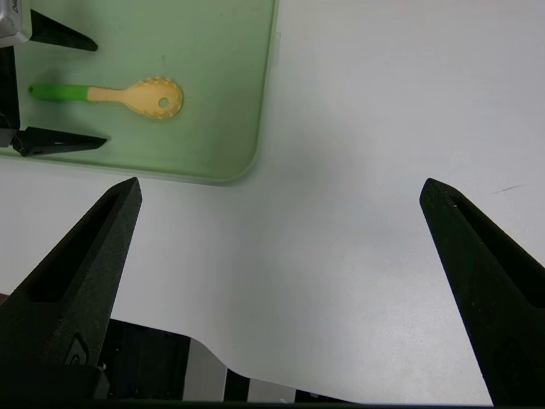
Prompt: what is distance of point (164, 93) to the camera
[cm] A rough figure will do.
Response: The depth is 34 cm.

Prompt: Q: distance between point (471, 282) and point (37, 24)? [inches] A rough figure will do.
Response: I get 15 in.

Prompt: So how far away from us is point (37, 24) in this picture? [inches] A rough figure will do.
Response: Roughly 12 in from the viewpoint.

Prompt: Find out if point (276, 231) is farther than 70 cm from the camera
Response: No.

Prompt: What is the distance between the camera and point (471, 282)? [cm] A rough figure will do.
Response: 9 cm.

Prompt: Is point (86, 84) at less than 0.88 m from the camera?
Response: Yes.

